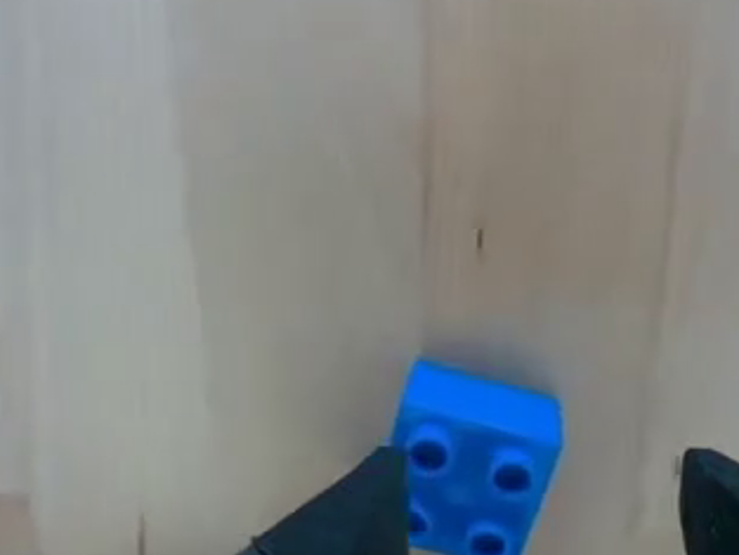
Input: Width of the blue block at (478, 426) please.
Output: 1.1in.
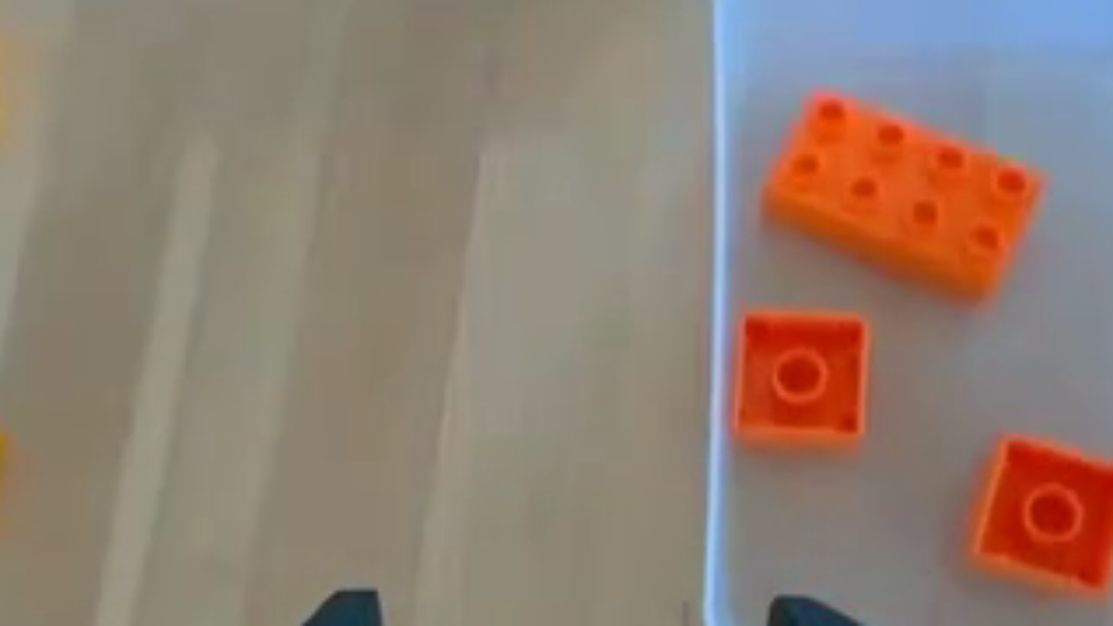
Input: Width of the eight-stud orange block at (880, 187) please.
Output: 1.4in.
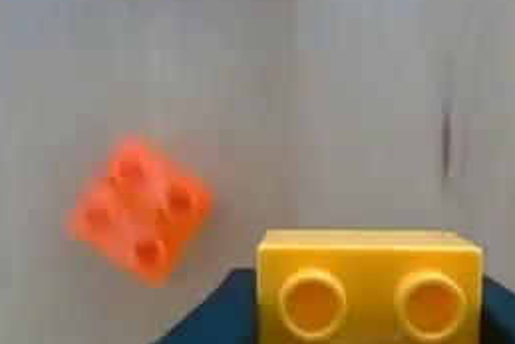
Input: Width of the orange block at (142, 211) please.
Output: 1.3in.
